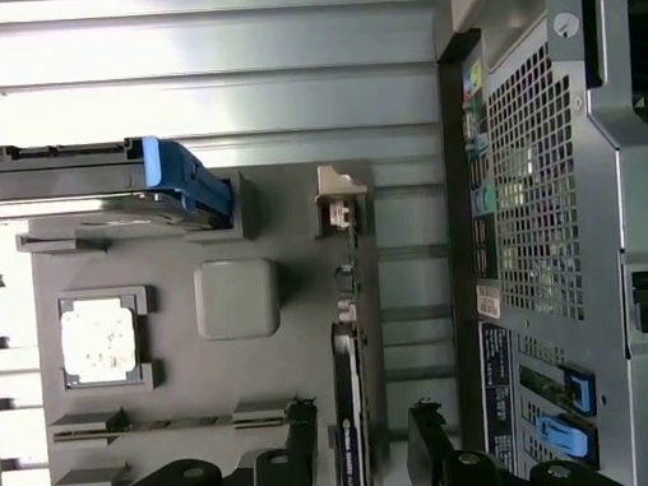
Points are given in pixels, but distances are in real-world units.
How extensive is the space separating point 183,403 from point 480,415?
0.620ft

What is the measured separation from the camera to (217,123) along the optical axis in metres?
0.331

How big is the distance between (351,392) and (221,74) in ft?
0.713

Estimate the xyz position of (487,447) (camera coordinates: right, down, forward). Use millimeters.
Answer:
(102, 128, 304)

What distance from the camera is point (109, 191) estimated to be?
6.74 inches

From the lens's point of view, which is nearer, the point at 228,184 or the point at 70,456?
the point at 228,184

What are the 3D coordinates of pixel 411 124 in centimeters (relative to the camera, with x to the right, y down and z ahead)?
(5.7, -7.7, 32.9)

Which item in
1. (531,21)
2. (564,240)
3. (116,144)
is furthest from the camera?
(531,21)

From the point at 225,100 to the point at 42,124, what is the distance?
12.0cm

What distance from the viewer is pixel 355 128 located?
1.082 feet

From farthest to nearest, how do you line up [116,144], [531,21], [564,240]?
[531,21], [564,240], [116,144]

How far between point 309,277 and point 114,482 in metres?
0.172

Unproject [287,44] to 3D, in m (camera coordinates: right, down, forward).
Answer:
(-0.023, -0.128, 0.332)

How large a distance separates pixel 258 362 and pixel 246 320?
0.489 feet

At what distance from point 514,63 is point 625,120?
0.079 m

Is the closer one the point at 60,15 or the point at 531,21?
the point at 531,21

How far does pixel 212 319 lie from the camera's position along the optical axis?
0.179 m

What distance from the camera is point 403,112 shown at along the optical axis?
329 mm

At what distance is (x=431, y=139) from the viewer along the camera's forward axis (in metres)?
0.329

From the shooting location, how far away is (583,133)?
177 mm

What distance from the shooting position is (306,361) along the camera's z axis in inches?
12.58

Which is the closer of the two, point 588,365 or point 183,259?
point 588,365

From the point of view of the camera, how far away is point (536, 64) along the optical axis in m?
0.211
